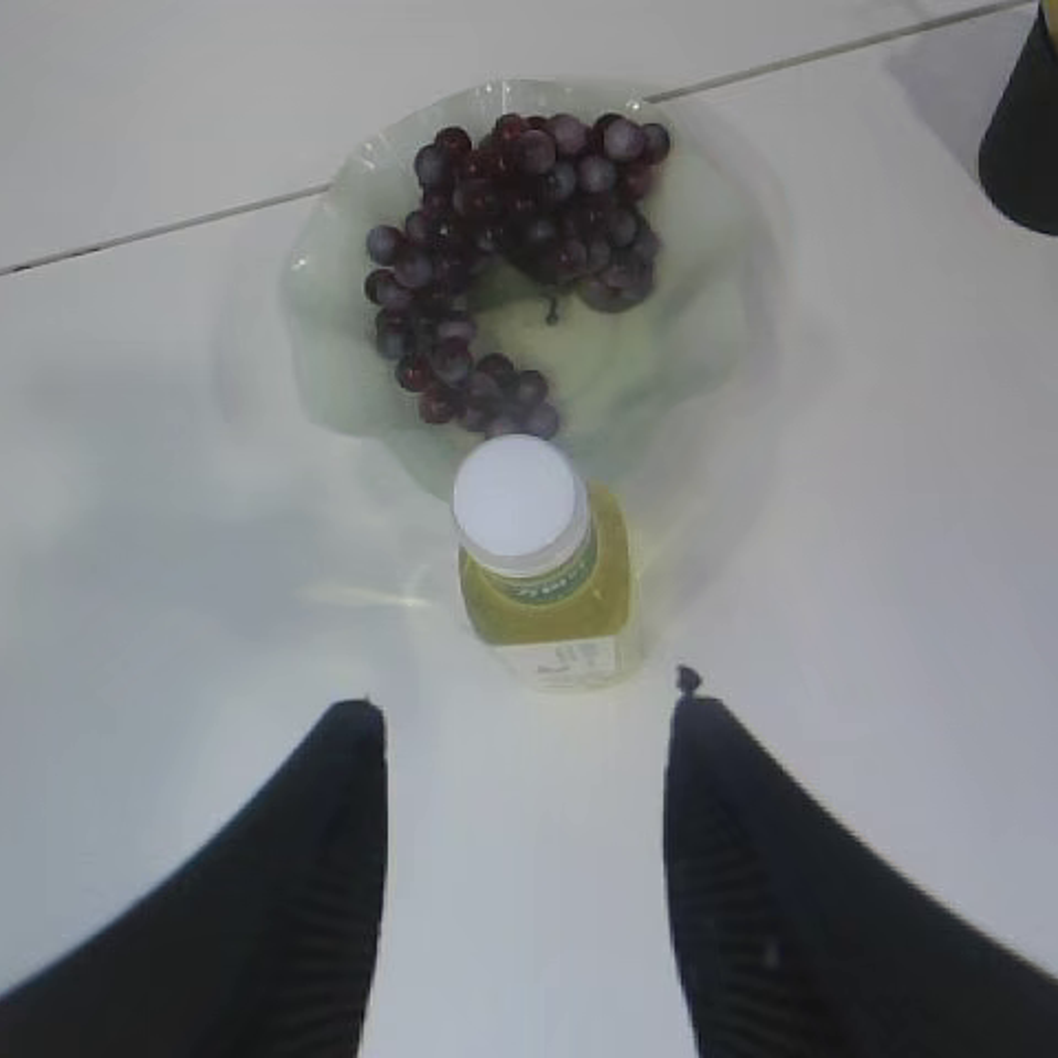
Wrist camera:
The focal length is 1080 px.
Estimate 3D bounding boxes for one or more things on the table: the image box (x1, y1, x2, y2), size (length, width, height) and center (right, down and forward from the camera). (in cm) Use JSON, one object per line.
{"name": "bottle with white cap", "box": [452, 434, 637, 690], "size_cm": [5.7, 5.1, 20.6], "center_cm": [1.0, 2.6, 41.0]}

